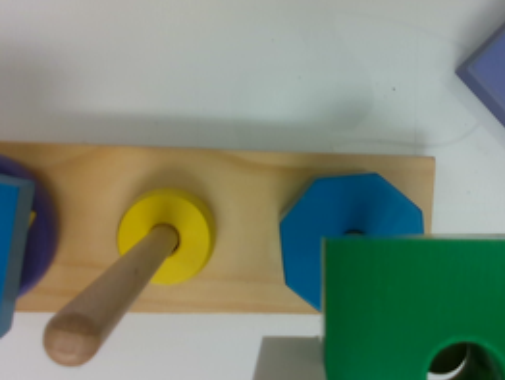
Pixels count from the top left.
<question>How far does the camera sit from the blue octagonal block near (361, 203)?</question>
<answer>0.283 meters</answer>
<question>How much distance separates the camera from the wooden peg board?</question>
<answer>0.303 meters</answer>
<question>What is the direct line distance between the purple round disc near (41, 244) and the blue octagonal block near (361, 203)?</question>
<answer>0.157 meters</answer>
